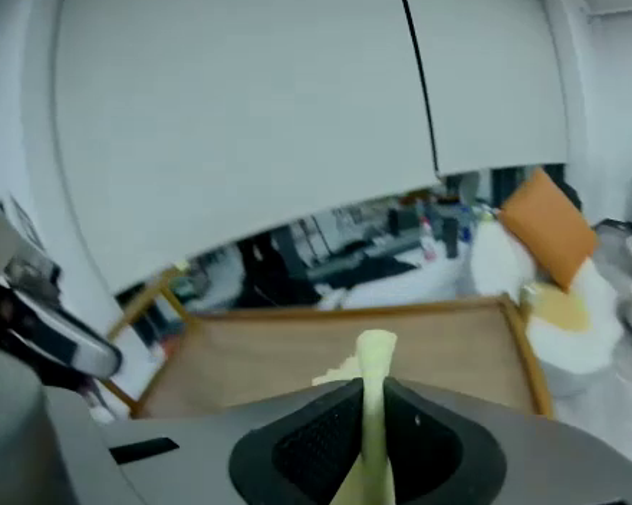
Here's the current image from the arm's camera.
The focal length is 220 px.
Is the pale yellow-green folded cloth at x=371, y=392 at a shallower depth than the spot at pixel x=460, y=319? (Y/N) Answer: Y
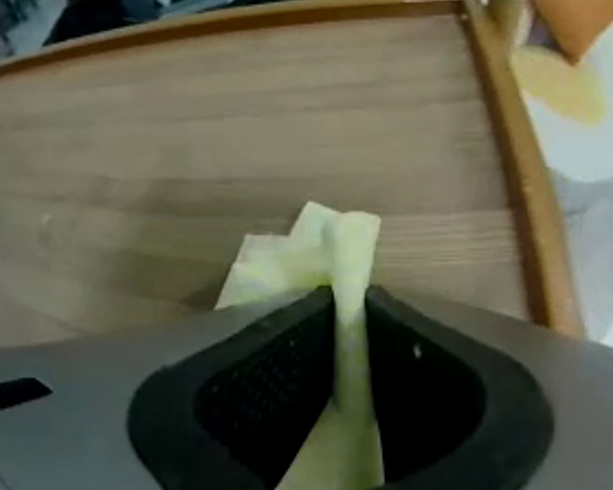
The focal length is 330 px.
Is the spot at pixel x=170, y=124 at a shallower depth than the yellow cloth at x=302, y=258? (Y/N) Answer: N
